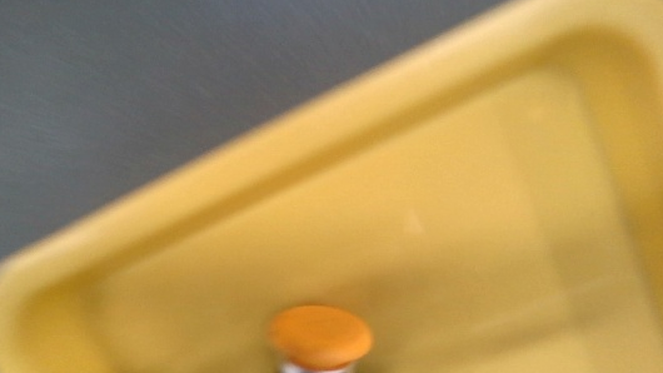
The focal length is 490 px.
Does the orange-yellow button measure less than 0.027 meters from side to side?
No.

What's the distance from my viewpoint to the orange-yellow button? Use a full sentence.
Relative to the camera, the orange-yellow button sits at a depth of 0.177 meters.

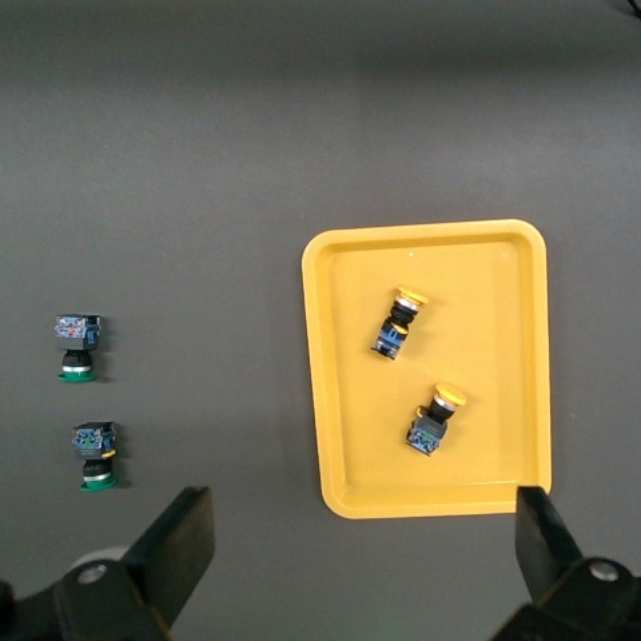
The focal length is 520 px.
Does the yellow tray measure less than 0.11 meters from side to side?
No.

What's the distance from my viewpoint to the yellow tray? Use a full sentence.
Relative to the camera, the yellow tray sits at a depth of 0.599 meters.

